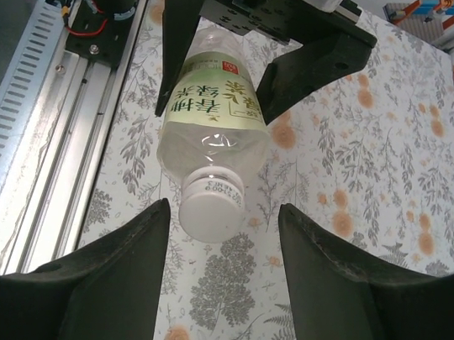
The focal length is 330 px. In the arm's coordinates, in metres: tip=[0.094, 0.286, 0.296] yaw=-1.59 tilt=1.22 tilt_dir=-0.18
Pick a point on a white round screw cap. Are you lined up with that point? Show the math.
White round screw cap: pixel (211, 206)
Going straight down, the gripper lands at: (223, 209)
Gap right in the picture ≈ -0.007 m
Gap up in the picture ≈ 0.001 m
Picture right, in the arm's axes = (cos(yaw), sin(yaw)) = (cos(-1.59), sin(-1.59)) = (-0.019, -1.000)
Picture up, in the arm's axes = (-sin(yaw), cos(yaw)) = (1.000, -0.019)
Move = gap right * picture right + gap up * picture up = -0.007 * (-0.019, -1.000) + 0.001 * (1.000, -0.019) = (0.001, 0.007) m
Target = tip + move = (0.094, 0.286) + (0.001, 0.007) = (0.095, 0.293) m
Distance to move = sqrt(0.001^2 + 0.007^2) = 0.007 m
Lined up (within 0.02 m)? 0.007 < 0.02, so yes
